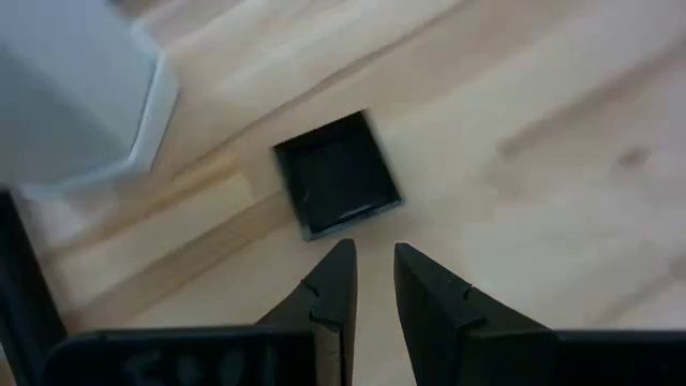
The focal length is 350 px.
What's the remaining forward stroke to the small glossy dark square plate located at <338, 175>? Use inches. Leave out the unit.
4.1
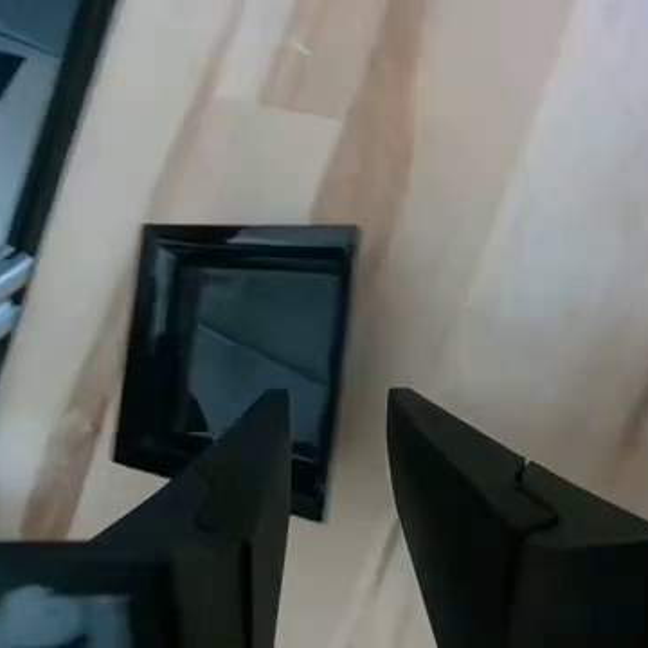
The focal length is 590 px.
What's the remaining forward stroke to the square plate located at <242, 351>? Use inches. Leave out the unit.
1.4
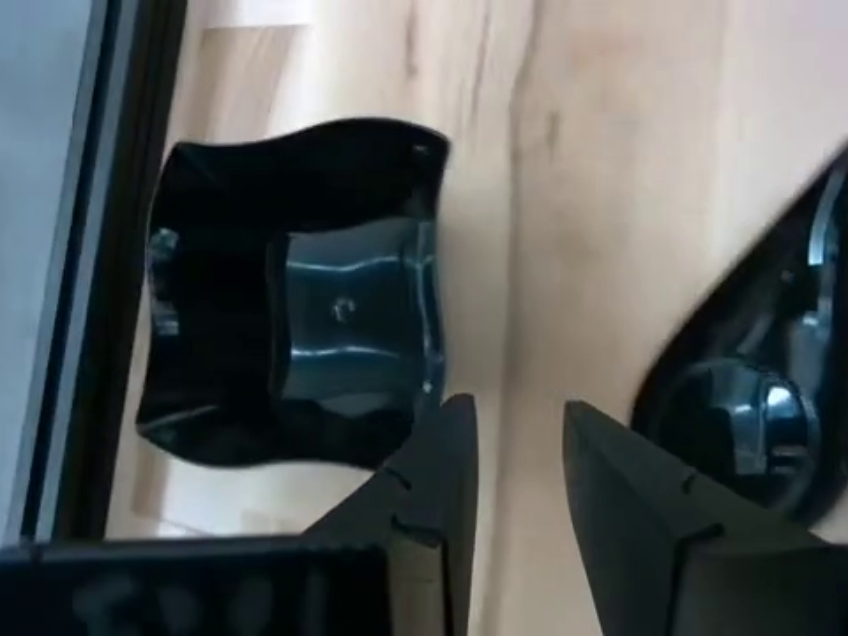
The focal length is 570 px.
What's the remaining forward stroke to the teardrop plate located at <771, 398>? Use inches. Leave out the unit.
0.8
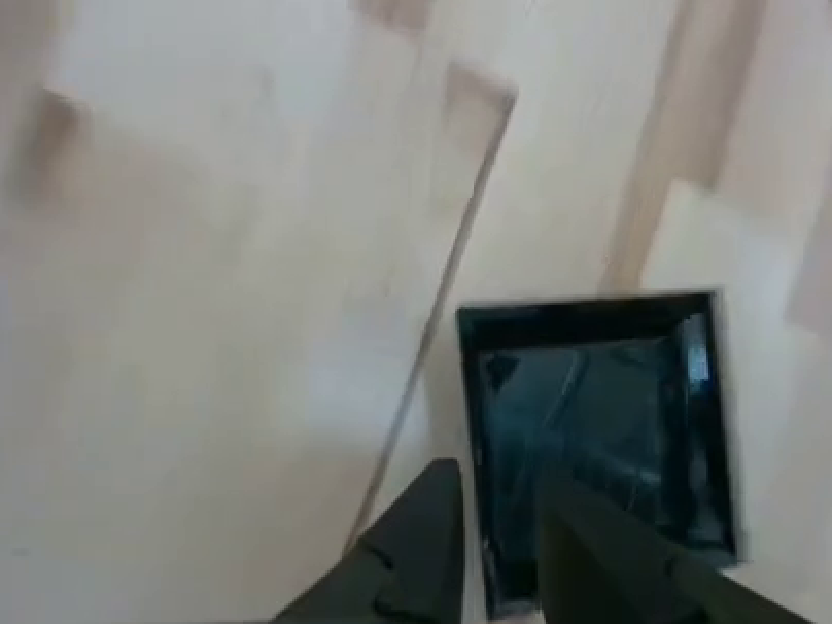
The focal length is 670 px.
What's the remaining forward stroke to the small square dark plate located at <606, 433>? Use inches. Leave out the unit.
1.7
